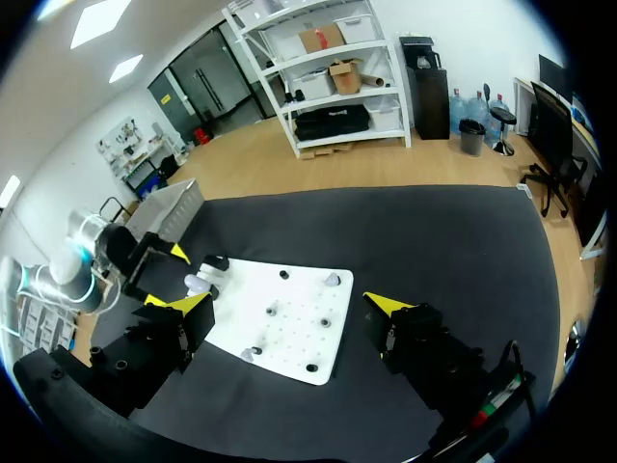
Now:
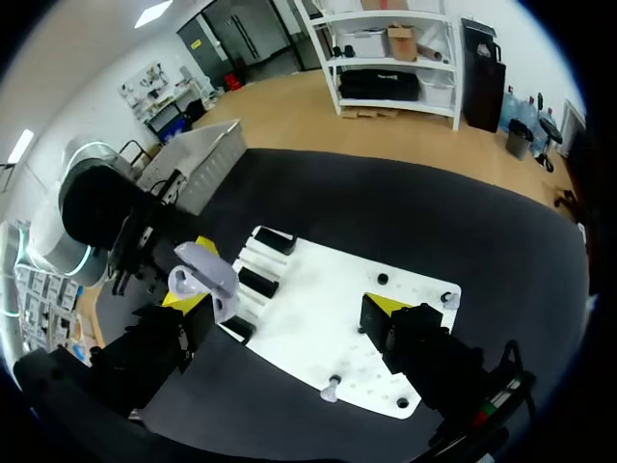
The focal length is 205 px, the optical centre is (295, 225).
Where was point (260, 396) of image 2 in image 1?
[211, 376]
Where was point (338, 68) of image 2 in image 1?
[293, 112]
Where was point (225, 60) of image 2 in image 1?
[192, 114]
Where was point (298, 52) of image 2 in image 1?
[259, 100]
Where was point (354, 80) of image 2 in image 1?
[308, 122]
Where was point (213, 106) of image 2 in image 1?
[185, 161]
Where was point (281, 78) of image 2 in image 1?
[245, 128]
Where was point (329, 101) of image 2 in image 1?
[288, 146]
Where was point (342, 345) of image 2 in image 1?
[260, 326]
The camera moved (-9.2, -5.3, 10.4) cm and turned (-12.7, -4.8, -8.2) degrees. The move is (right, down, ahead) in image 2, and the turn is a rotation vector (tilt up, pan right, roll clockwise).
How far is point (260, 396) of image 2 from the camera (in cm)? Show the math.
Same point in image 1: (211, 376)
Lens distortion: too large to triangulate
Depth: about 18.0 cm
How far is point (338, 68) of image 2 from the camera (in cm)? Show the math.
Same point in image 1: (293, 112)
Lens distortion: too large to triangulate
Depth: about 152.2 cm
